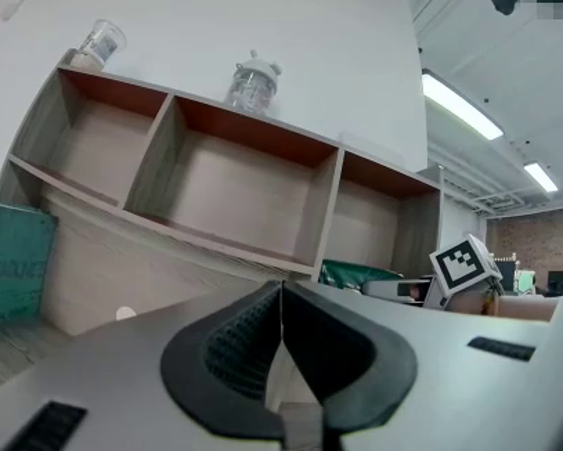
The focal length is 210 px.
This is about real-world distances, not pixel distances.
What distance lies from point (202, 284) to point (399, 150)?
59.5cm

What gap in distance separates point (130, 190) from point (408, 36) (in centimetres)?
110.9

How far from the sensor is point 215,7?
406mm

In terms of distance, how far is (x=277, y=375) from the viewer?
428 mm

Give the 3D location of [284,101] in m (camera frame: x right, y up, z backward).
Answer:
(0.007, 0.298, -0.445)

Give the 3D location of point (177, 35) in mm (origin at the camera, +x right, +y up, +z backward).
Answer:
(-291, 505, -385)

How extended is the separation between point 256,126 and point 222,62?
270 millimetres

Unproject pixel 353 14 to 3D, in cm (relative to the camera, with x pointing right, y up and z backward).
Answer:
(28.1, 77.5, -51.3)

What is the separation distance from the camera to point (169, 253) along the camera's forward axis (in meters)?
0.39

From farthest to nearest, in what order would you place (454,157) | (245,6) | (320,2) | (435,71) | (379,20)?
(454,157) > (435,71) > (379,20) > (320,2) > (245,6)

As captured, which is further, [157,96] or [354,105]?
[354,105]

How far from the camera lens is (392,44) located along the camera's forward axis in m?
0.54

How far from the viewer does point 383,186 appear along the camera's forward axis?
0.45 meters

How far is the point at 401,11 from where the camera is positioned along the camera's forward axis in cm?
58.8

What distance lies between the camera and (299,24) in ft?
1.52

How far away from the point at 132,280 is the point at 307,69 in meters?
0.66

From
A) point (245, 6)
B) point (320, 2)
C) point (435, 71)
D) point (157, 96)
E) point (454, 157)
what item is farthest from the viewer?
point (454, 157)

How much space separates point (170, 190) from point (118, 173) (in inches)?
5.01

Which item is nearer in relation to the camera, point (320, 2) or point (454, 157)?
point (320, 2)

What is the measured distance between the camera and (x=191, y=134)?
402mm

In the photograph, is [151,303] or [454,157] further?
[454,157]

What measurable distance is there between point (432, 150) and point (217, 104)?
127.61 inches

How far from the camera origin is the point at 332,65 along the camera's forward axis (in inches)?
18.88
